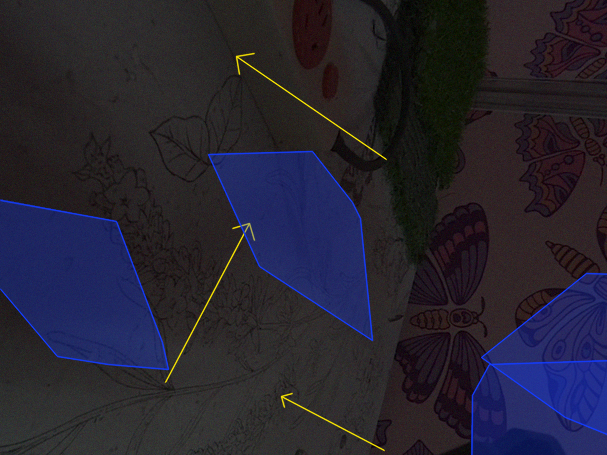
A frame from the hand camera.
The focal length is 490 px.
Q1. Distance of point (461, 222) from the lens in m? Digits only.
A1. 0.788

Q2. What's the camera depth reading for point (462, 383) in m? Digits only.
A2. 0.706

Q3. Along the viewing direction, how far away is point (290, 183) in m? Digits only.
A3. 0.296

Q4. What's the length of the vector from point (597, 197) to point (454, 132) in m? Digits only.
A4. 0.254

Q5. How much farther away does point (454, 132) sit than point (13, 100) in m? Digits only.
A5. 0.515

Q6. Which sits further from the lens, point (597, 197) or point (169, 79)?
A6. point (597, 197)

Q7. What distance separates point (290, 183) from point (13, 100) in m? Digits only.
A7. 0.184

